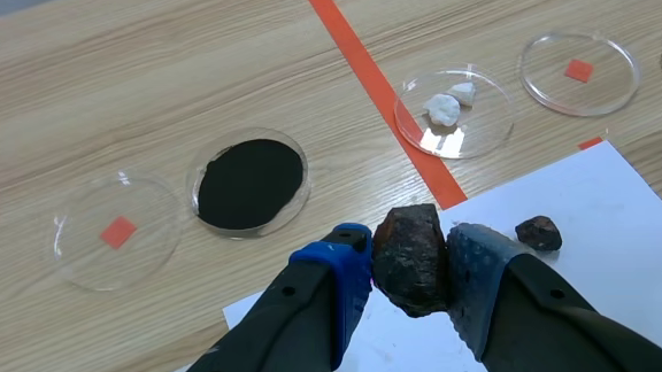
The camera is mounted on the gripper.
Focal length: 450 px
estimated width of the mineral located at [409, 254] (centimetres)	2.4
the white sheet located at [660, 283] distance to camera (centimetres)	28.2
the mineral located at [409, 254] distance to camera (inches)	5.5
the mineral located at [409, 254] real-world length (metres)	0.036
